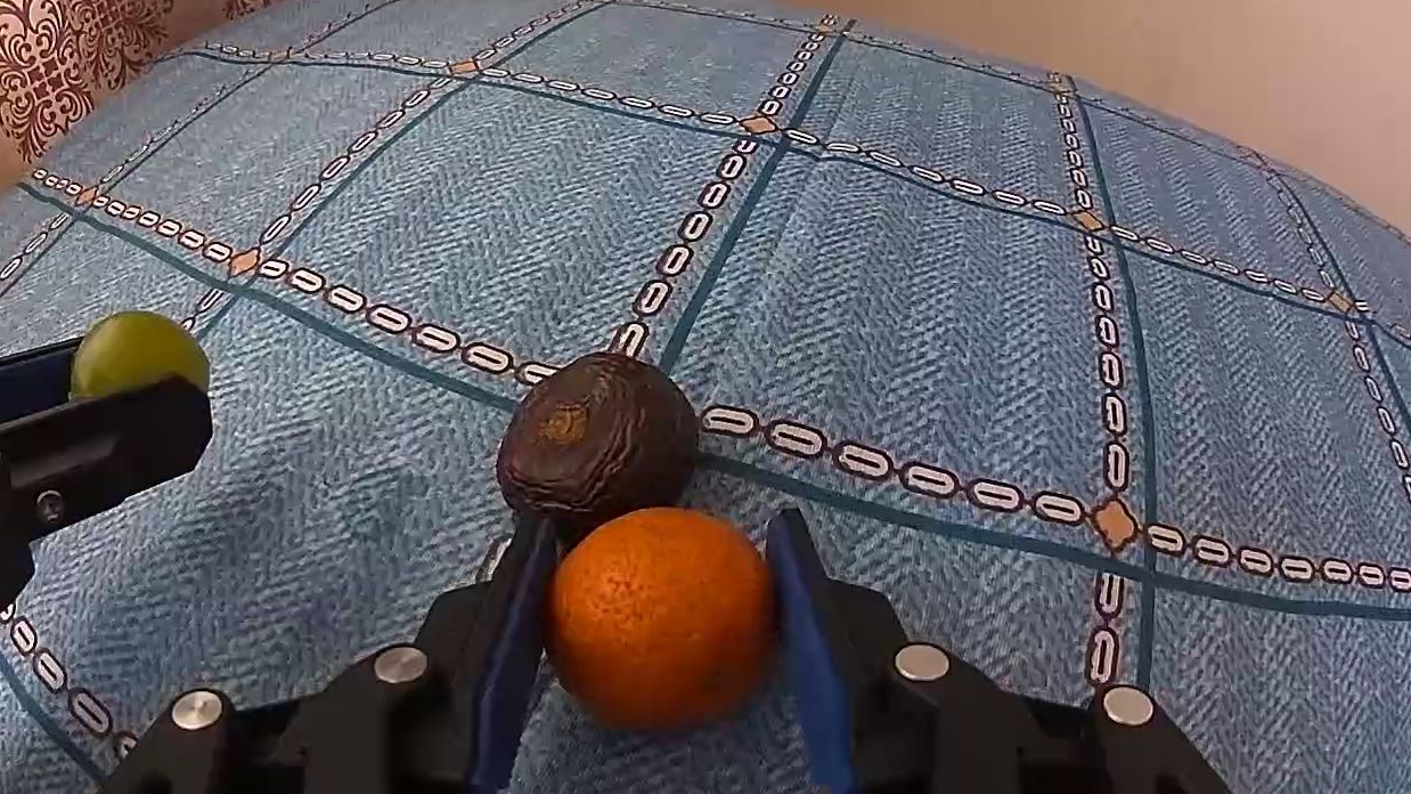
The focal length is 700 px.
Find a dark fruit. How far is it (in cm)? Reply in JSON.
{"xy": [601, 440], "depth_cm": 12.9}
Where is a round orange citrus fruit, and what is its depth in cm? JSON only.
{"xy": [665, 599], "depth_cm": 9.7}
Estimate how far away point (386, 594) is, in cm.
13.1
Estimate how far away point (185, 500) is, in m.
0.14
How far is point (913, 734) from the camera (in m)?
0.07
